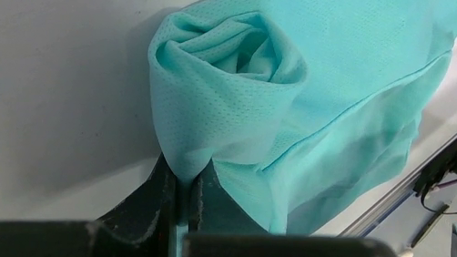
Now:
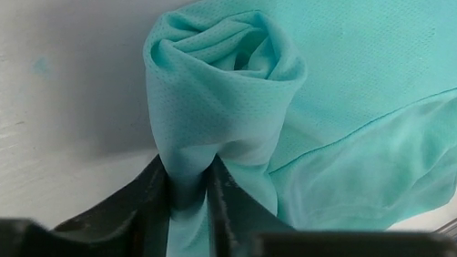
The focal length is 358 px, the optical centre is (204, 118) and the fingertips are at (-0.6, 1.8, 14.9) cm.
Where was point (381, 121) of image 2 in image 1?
[356, 107]
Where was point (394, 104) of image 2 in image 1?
[367, 91]
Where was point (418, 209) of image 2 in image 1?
[374, 182]
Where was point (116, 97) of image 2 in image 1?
[79, 106]
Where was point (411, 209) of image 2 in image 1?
[369, 183]
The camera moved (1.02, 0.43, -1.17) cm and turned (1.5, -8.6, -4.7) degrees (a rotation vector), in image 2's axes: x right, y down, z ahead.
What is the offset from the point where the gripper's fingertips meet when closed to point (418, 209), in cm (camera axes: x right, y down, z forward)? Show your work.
Match in image 1: (374, 182)
Lens distortion: small
Corrected for the turn = (374, 182) rotated by (-1.5, 8.6, 4.7) degrees = (440, 215)
Parallax in x = 440 - 418 = 22 px
Pixels from centre = 440 - 204 = 236 px
Depth = (focal length · move right - pixels from centre · move ahead) / parallax = (358 · 1.02 - 236 · (-1.17)) / 22 = (365.16 - (-276.12)) / 22 = 641.28 / 22 = 29.1 cm
Right of the camera ≈ 17.6 cm
Down from the camera ≈ 7.4 cm
Offset = (right, down, depth) - fingertips = (17.6, 7.4, 29.1) - (-0.6, 1.8, 14.9) = (18.2, 5.6, 14.2) cm
Would closing now pinch that exact spot? no
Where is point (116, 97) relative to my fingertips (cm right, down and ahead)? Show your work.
Match in image 1: (79, 106)
Lens distortion: small
Corrected for the turn = (79, 106) rotated by (-1.5, 8.6, 4.7) degrees = (138, 108)
Parallax in x = 138 - 116 = 22 px
Pixels from centre = 138 - 204 = -66 px
Depth = (focal length · move right - pixels from centre · move ahead) / parallax = (358 · 1.02 - (-66) · (-1.17)) / 22 = (365.16 - 77.22) / 22 = 287.94 / 22 = 13.1 cm
Right of the camera = (x - centre x) · depth / focal length = (116 - 204) · 13.1 / 358 = -3.2 cm
Down from the camera = (y - centre y) · depth / focal length = (97 - 118) · 13.1 / 358 = -0.8 cm
Offset = (right, down, depth) - fingertips = (-3.2, -0.8, 13.1) - (-0.6, 1.8, 14.9) = (-2.6, -2.6, -1.8) cm
Would closing now pinch that exact spot? no
